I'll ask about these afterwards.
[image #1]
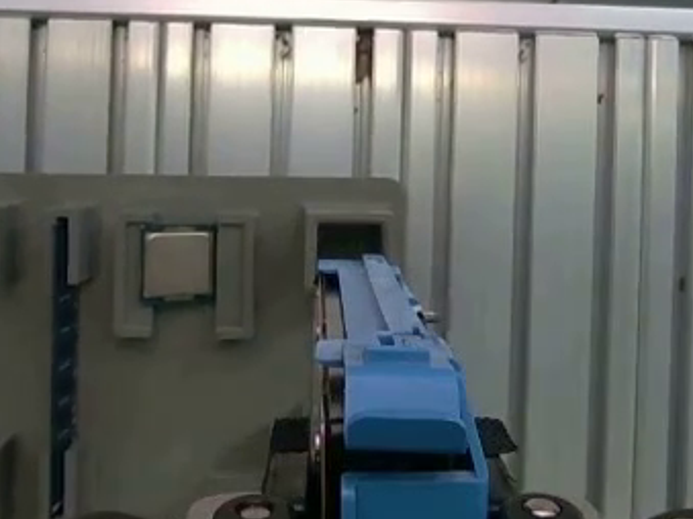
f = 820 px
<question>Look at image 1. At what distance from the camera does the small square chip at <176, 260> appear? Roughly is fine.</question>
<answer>38 cm</answer>
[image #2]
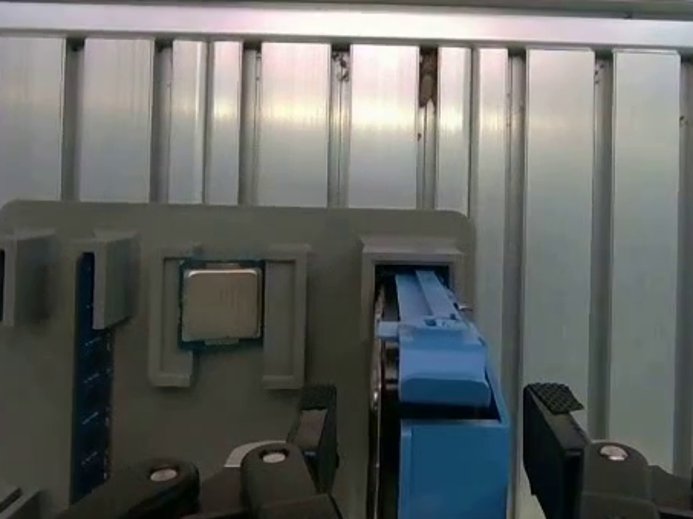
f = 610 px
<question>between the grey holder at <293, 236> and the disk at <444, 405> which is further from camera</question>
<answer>the grey holder</answer>
